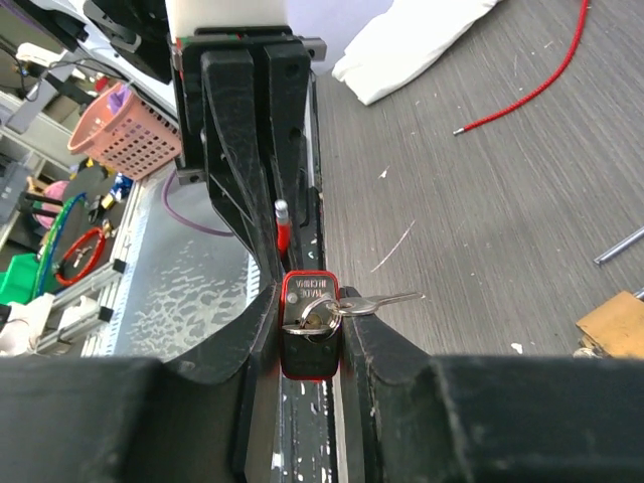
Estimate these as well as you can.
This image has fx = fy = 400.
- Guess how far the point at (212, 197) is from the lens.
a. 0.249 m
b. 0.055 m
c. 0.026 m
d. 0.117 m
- a. 0.249 m
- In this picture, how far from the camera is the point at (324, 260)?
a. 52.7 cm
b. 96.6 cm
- a. 52.7 cm
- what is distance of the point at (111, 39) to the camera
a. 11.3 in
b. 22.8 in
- a. 11.3 in
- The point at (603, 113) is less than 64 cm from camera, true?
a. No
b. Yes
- b. Yes
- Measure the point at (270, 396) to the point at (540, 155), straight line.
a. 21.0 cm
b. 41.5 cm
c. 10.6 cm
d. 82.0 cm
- b. 41.5 cm
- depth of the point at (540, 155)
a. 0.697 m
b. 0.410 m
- b. 0.410 m
